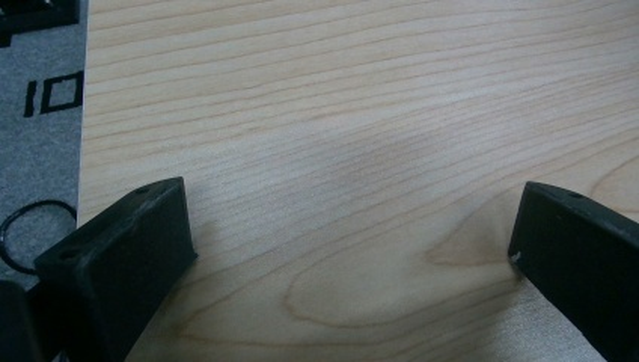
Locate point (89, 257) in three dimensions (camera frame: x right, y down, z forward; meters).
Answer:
(-0.038, 0.013, 0.054)

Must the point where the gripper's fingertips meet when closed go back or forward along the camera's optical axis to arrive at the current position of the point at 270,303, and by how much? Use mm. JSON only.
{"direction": "back", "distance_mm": 23}

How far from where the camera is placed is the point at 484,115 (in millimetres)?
117

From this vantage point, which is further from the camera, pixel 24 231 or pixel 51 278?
pixel 24 231

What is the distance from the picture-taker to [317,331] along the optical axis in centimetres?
8.8

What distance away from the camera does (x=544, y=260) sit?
75mm

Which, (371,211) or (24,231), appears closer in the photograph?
(371,211)

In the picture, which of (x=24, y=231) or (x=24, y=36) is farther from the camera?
(x=24, y=36)

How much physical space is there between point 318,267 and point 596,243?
6.4cm

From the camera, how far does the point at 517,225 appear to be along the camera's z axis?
0.276ft

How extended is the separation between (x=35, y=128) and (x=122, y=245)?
1.124 metres

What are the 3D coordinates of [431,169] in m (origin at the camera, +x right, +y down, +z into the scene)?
(0.037, -0.004, 0.108)

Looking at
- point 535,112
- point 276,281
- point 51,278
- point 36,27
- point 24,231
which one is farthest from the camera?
point 36,27

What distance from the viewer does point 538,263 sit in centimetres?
7.7

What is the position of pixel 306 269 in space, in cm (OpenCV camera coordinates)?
(-0.4, 2.5, 9.5)

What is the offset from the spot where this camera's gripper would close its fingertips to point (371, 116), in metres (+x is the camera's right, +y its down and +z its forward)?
(0.009, -0.030, 0.003)

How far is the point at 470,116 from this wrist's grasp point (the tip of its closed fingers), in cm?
5.4

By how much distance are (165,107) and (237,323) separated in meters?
0.079

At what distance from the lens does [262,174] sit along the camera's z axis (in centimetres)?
10.7

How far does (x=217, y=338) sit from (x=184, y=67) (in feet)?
0.320

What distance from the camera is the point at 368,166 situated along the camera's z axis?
108 mm

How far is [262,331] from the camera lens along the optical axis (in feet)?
0.288

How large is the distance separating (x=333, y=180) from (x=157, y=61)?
0.085 metres

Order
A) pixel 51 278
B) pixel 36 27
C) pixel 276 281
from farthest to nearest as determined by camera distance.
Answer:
pixel 36 27 → pixel 276 281 → pixel 51 278

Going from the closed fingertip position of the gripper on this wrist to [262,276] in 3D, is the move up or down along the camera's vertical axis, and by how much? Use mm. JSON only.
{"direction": "down", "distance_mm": 20}

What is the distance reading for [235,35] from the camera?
5.22 inches

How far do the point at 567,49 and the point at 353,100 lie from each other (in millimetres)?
91
